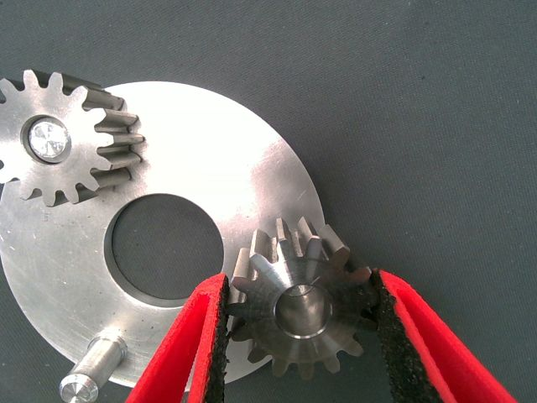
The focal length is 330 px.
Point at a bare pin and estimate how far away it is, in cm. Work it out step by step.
Location: (94, 368)
Edges: (80, 360), (107, 380)
Apparent size = sqrt((107 - 80)**2 + (380 - 360)**2) = 34 px
Real size ~ 1.4 cm
Depth = focal length * real size / apparent size = 330 * 1.4 / 34 = 13.6 cm
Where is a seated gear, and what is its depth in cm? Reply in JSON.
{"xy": [52, 141], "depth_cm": 9.9}
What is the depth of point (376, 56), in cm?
12.7
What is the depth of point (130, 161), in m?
0.115
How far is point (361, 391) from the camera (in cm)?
16.0
